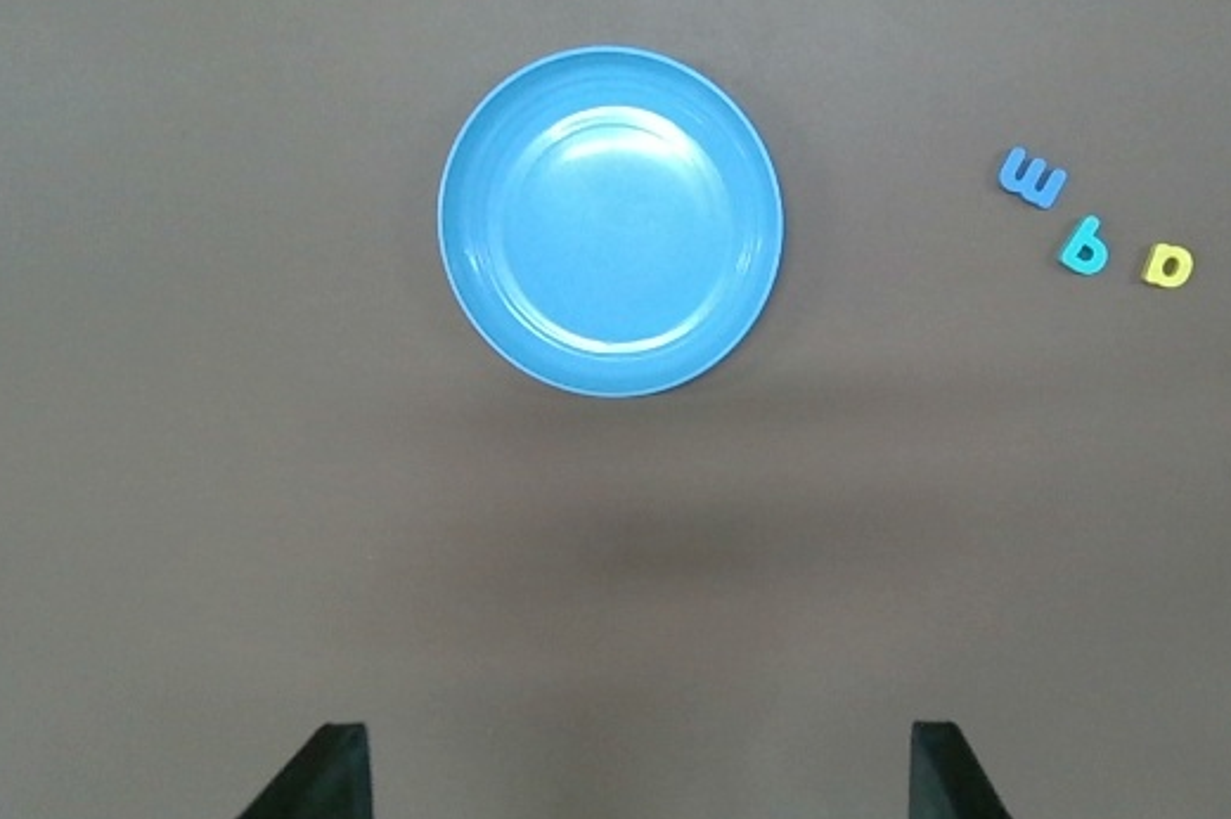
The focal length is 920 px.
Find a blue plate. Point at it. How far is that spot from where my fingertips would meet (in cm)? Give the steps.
Where the fingertips would meet: at (643, 743), depth: about 16.4 cm
Blue plate: at (611, 207), depth: about 54.1 cm
Ahead = object depth - fingertip depth = 54.1 - 16.4 = 37.7 cm
Right of the fingertips: about -4.2 cm
Down from the fingertips: about -17.4 cm
Total distance = sqrt(ahead^2 + right^2 + down^2) = sqrt(37.7^2 + (-4.2)^2 + (-17.4)^2) = 41.7 cm
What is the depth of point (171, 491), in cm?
59.2
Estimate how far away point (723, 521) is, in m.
0.589
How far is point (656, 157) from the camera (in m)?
0.534
